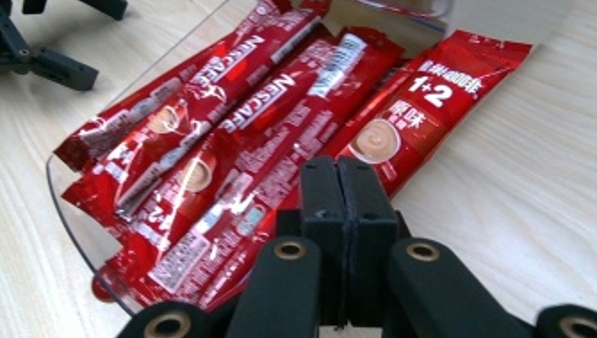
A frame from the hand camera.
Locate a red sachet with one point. (417, 112)
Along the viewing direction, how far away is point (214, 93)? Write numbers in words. eighteen centimetres
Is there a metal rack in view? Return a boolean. false
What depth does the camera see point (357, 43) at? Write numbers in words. seventeen centimetres
